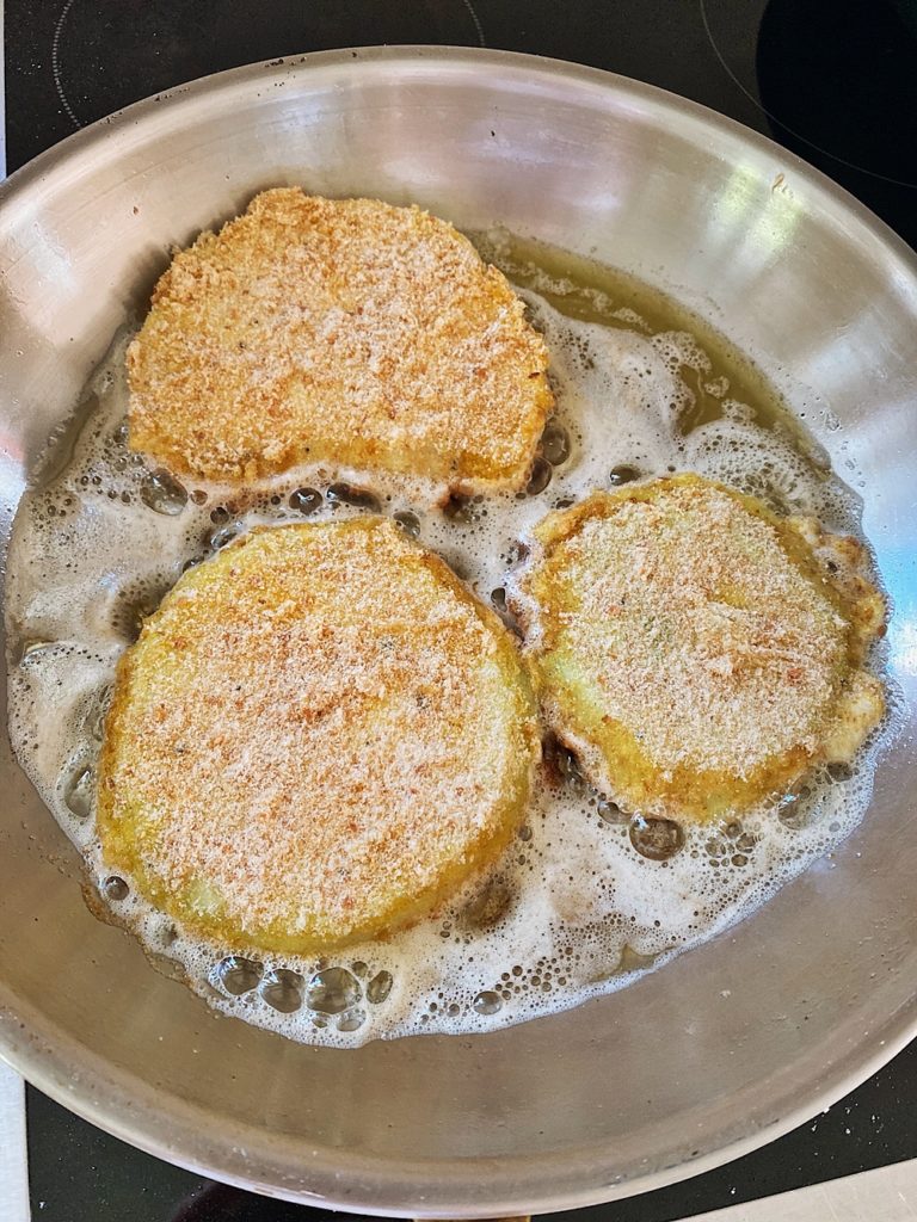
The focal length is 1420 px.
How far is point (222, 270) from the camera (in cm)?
38.9
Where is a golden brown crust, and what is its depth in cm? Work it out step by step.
Pixel: (314, 739)
Edges: (139, 884), (479, 606)
Apparent size = √((479 − 139)² + (884 − 606)²) = 439 px
Physical size ≈ 11.0 cm
Distance from the camera = focal length × physical size / apparent size = 1420 × 11.0 / 439 = 35.6 cm
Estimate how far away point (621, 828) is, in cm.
37.3
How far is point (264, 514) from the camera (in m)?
0.395
